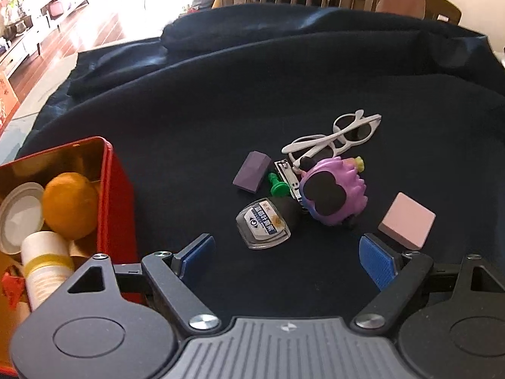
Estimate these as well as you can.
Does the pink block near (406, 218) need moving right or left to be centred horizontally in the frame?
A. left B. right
A.
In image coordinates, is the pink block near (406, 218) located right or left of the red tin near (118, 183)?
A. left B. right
B.
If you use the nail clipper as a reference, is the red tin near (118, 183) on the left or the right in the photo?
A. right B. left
B.
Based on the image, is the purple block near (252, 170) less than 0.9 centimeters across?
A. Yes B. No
B.
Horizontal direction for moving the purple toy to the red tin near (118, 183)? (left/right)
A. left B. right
A.
